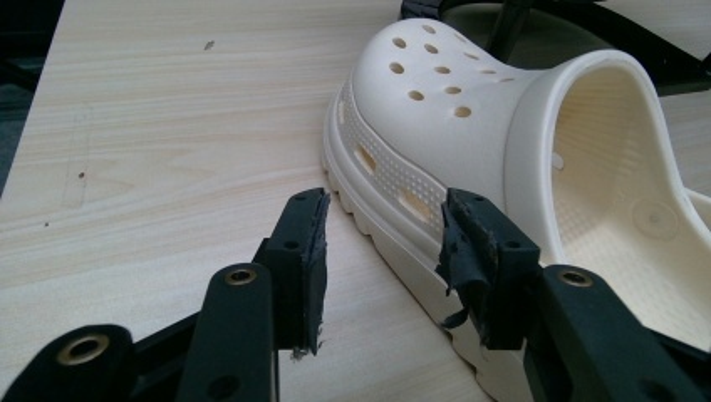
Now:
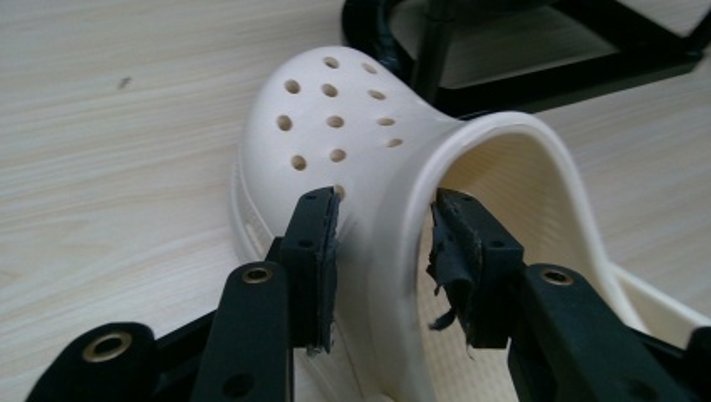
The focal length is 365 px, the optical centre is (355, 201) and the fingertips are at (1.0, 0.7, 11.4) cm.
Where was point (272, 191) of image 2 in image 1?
[393, 116]
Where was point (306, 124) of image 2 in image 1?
[416, 70]
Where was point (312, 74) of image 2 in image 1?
[415, 35]
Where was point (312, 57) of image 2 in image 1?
[413, 24]
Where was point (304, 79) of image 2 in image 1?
[408, 38]
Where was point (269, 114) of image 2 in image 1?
[381, 61]
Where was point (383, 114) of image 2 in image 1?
[481, 68]
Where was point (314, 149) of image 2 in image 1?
[429, 87]
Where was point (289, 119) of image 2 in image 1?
[400, 66]
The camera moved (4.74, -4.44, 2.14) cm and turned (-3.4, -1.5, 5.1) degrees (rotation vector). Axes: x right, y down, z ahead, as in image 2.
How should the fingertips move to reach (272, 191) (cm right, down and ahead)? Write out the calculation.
In image 1: (393, 116)
Lens distortion: small
With the camera's turn undone = (393, 116) rotated by (3.4, 1.5, -5.1) degrees = (395, 89)
Parallax in x = 395 - 272 = 123 px
Pixels from centre = 395 - 355 = 40 px
Depth = (focal length * move right - pixels from centre * move ahead) / parallax = (365 * 4.74 - 40 * 2.14) / 123 = (1730.1 - 85.6) / 123 = 1644.5 / 123 = 13.4 cm
Right of the camera = (x - centre x) * depth / focal length = (272 - 355) * 13.4 / 365 = -3.0 cm
Down from the camera = (y - centre y) * depth / focal length = (191 - 201) * 13.4 / 365 = -0.4 cm
Offset = (right, down, depth) - fingertips = (-3.0, -0.4, 13.4) - (1.0, 0.7, 11.4) = (-4.0, -1.1, 2.0) cm
Between the fingers? no
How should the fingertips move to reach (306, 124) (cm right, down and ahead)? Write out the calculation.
In image 1: (416, 70)
Lens distortion: small
With the camera's turn undone = (416, 70) rotated by (3.4, 1.5, -5.1) degrees = (414, 39)
Parallax in x = 414 - 306 = 108 px
Pixels from centre = 414 - 355 = 59 px
Depth = (focal length * move right - pixels from centre * move ahead) / parallax = (365 * 4.74 - 59 * 2.14) / 108 = (1730.1 - 126.26) / 108 = 1603.84 / 108 = 14.9 cm
Right of the camera = (x - centre x) * depth / focal length = (306 - 355) * 14.9 / 365 = -2.0 cm
Down from the camera = (y - centre y) * depth / focal length = (124 - 201) * 14.9 / 365 = -3.1 cm
Offset = (right, down, depth) - fingertips = (-2.0, -3.1, 14.9) - (1.0, 0.7, 11.4) = (-3.0, -3.8, 3.5) cm
Between the fingers? no
